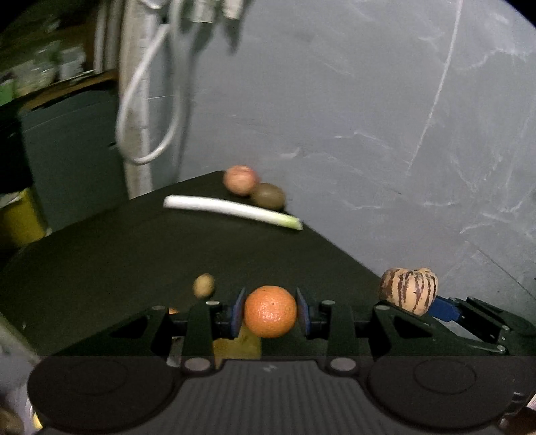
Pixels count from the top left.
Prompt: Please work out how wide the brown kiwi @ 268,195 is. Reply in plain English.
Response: Looks like 0.064 metres.

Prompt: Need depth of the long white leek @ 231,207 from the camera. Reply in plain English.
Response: I'd estimate 0.432 metres.

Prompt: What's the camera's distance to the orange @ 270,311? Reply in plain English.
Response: 0.132 metres from the camera.

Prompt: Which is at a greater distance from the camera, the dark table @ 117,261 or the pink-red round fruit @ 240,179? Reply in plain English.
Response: The pink-red round fruit is further.

